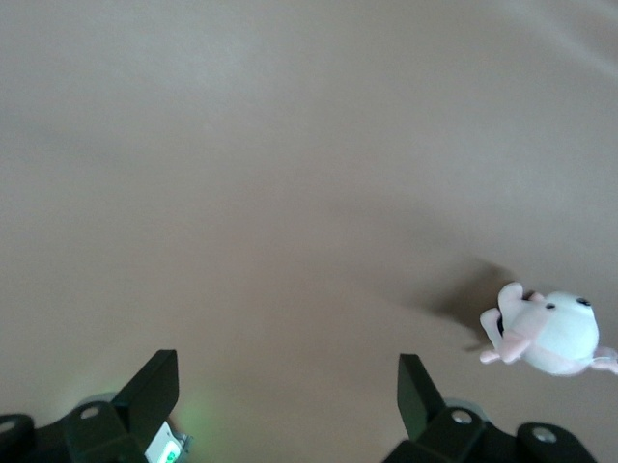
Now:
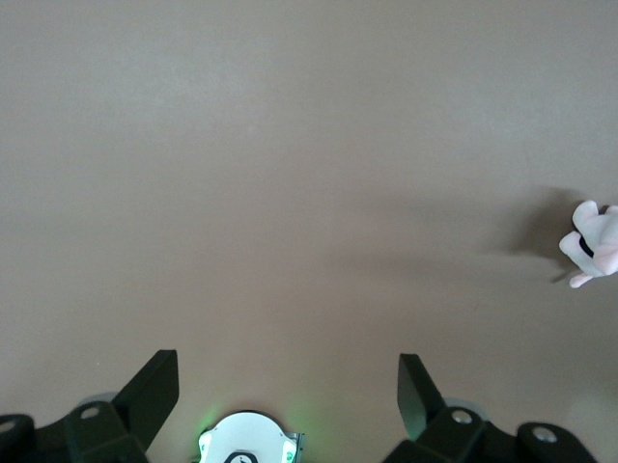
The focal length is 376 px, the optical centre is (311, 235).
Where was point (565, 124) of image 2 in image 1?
[513, 205]
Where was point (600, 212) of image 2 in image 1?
[523, 297]
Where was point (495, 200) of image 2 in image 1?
[431, 259]
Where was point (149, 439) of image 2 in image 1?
on the gripper
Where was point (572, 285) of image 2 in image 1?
[481, 358]
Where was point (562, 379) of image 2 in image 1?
hidden
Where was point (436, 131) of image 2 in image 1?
[390, 179]
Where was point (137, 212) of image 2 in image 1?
[73, 179]
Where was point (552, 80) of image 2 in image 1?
[511, 160]
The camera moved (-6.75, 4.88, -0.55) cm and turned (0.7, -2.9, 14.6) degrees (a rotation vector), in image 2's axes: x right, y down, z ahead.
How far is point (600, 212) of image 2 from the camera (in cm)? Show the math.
Match in image 1: (523, 297)
Lens distortion: small
With the camera's turn undone = (523, 297) rotated by (-0.7, 2.9, -14.6) degrees = (559, 244)
Shift in x = 559 - 600 = -41 px
Pixels from centre = 559 - 311 = 248 px
Depth = (focal length × move right - pixels from centre × move ahead) / shift = (376 × (-6.75) - 248 × (-0.55)) / (-41) = (-2538 - (-136.4)) / (-41) = -2401.6 / (-41) = 58.6 cm
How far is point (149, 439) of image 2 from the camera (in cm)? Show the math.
Match in image 1: it moves with the camera, so can't triangulate
Estimated depth ≈ 12.7 cm
